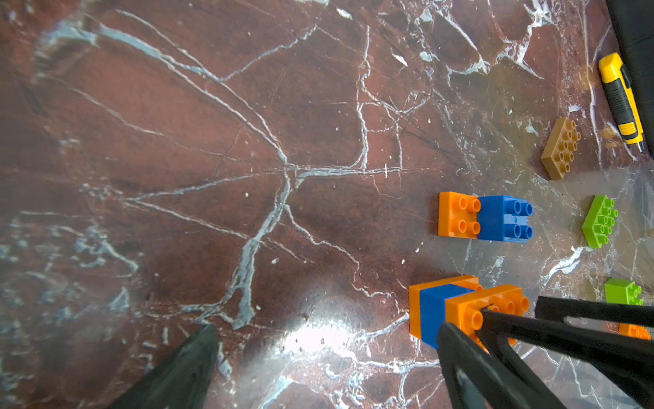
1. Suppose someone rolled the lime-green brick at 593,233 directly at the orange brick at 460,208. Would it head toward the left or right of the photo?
Left
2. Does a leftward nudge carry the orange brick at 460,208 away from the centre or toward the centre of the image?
Toward the centre
